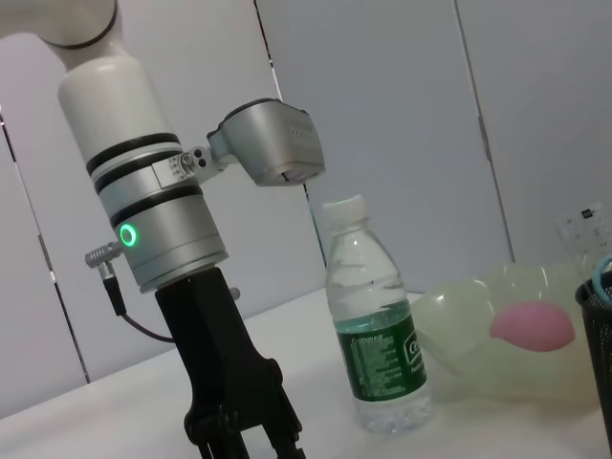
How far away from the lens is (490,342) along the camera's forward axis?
0.404 meters

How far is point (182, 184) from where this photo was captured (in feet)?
1.099

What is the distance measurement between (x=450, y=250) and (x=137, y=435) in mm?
409

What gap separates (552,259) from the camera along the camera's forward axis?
59.2 cm

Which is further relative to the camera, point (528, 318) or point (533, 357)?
point (528, 318)

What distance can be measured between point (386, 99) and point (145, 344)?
48.1 centimetres

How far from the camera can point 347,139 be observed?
83.1 cm

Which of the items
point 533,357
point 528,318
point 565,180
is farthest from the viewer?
point 565,180

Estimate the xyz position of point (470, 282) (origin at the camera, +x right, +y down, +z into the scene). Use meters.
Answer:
(0.160, 0.052, 0.587)

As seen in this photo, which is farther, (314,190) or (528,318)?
(314,190)

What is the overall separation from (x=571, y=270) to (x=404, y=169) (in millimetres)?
256

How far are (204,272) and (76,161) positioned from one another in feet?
1.779

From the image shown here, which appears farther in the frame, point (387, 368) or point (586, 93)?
point (586, 93)

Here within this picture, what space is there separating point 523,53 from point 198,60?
50.8cm

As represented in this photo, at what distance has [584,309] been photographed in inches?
12.12

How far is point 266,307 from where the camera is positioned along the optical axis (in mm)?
928

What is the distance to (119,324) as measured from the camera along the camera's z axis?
0.822 meters

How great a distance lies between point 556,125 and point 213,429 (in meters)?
0.415

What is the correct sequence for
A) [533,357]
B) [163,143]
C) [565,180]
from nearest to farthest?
[163,143] → [533,357] → [565,180]

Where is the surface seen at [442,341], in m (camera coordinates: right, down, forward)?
(0.118, 0.102, 0.531)

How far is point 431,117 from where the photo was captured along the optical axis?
26.68 inches

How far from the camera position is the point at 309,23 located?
2.725ft

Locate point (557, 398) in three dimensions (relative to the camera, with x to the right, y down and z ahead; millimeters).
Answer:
(175, 119, 417)
